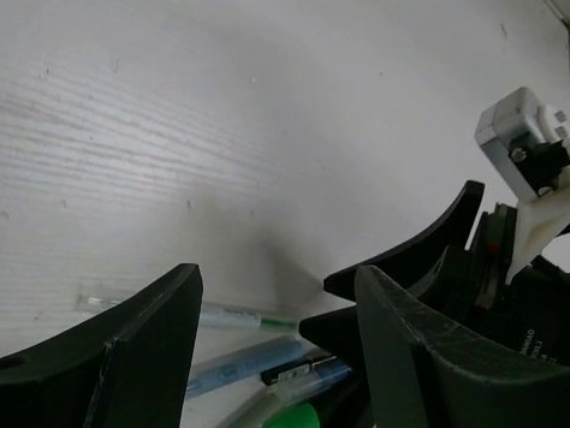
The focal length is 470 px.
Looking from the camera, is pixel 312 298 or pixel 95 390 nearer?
pixel 95 390

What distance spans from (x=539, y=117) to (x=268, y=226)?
16.4cm

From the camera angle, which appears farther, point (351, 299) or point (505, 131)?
point (351, 299)

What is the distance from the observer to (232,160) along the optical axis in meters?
0.283

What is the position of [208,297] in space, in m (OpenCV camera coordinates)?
(-0.042, 0.047, 0.263)

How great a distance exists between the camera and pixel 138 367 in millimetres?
91

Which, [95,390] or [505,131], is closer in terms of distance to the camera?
[95,390]

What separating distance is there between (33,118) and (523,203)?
0.220 m

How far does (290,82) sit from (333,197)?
0.283ft

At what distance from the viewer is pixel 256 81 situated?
0.302 metres

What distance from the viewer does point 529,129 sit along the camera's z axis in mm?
187

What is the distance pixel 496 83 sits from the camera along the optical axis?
55.7cm

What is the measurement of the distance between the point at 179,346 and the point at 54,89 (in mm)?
154

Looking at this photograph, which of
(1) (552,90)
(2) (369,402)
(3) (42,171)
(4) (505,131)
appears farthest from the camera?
(1) (552,90)

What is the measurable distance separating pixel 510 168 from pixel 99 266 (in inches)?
7.51

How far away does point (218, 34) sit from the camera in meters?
0.285

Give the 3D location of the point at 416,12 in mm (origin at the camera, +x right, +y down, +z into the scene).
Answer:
(125, -191, 444)

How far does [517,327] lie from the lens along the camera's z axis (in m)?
0.213

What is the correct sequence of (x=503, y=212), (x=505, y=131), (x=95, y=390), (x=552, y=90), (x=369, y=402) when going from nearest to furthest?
(x=95, y=390)
(x=505, y=131)
(x=503, y=212)
(x=369, y=402)
(x=552, y=90)

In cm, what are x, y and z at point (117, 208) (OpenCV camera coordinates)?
(-8.3, -0.3, 23.3)

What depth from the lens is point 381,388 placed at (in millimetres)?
106

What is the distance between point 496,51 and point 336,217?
373 mm

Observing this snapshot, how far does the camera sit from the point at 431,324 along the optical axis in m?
0.092
